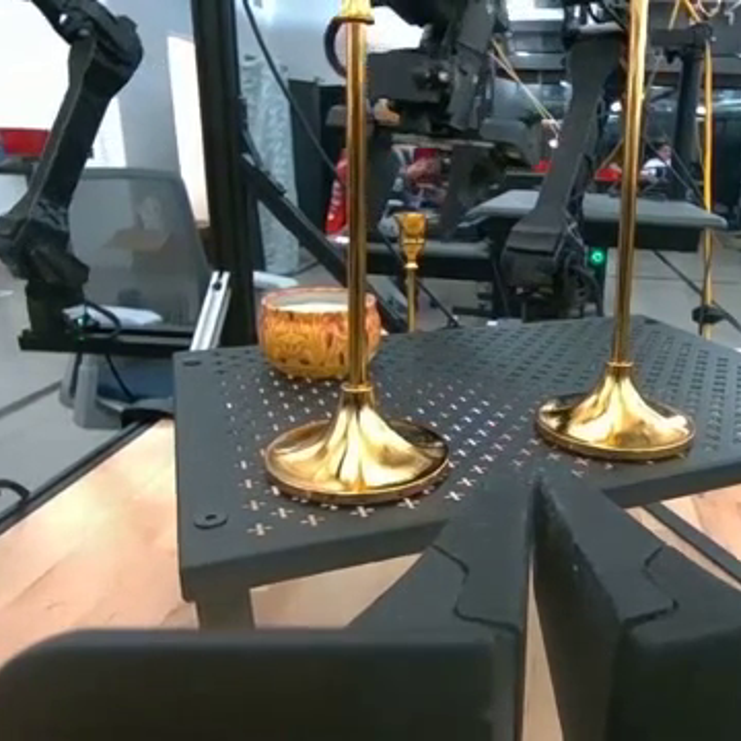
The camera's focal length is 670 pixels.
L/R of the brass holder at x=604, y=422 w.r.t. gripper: right
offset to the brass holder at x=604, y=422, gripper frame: 1.7 inches right / 2.2 inches down / 5.9 inches forward
